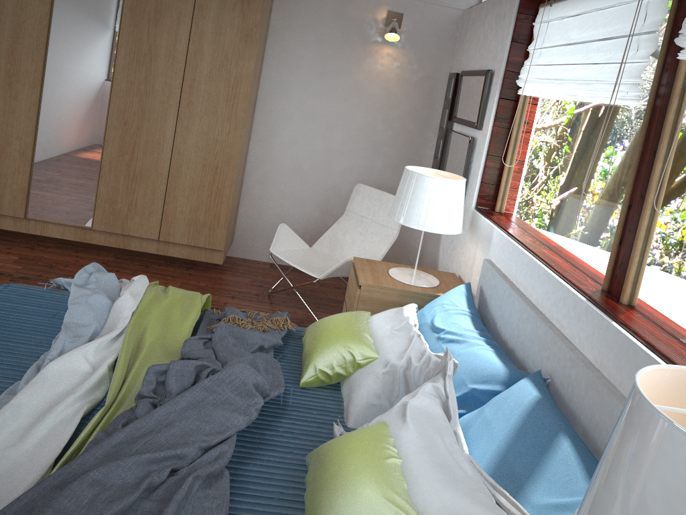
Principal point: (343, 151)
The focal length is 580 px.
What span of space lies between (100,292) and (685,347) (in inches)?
87.7

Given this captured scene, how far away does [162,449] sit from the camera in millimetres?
1555

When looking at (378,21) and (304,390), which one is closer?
(304,390)

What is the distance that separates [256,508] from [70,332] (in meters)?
1.04

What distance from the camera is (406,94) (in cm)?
448

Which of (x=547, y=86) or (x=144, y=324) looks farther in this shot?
(x=547, y=86)

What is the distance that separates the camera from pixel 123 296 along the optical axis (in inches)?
100

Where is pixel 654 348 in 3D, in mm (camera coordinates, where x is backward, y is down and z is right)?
(-1630, 549, 868)

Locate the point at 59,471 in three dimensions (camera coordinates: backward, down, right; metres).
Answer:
(-1.43, 0.78, -0.69)

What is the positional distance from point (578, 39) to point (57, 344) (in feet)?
8.07

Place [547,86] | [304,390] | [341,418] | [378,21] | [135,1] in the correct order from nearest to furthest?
[341,418], [304,390], [547,86], [135,1], [378,21]

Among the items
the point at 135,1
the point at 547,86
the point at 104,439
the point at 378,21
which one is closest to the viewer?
the point at 104,439

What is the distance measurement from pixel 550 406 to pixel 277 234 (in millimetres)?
2331

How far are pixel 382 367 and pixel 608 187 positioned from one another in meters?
1.10

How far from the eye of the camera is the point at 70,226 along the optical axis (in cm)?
390

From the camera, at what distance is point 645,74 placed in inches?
83.6

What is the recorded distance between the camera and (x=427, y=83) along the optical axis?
4.48 metres

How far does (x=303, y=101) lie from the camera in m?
4.44

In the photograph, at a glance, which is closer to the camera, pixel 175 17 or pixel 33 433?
pixel 33 433

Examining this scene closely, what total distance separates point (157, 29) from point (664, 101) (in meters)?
2.94

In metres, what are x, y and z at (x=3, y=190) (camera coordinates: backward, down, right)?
(-3.82, 0.25, -2.22)

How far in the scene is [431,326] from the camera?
256 centimetres

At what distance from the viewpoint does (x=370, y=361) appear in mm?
2238
